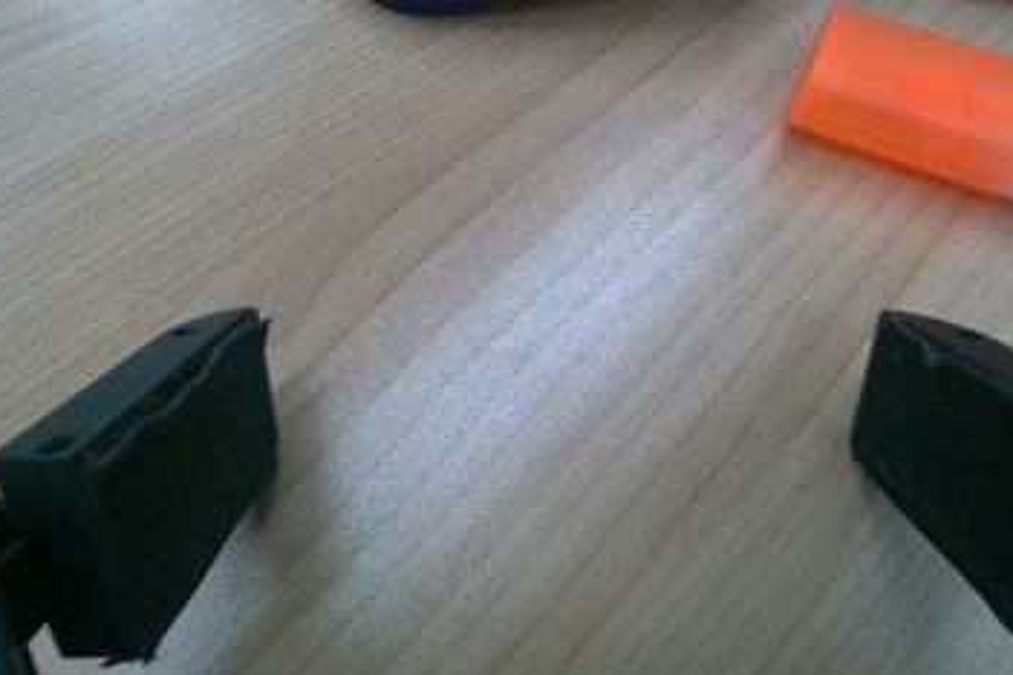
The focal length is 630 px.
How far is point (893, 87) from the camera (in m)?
0.109
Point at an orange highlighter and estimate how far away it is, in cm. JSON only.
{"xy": [953, 122], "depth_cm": 10.7}
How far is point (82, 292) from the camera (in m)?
0.108
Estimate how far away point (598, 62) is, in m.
0.130
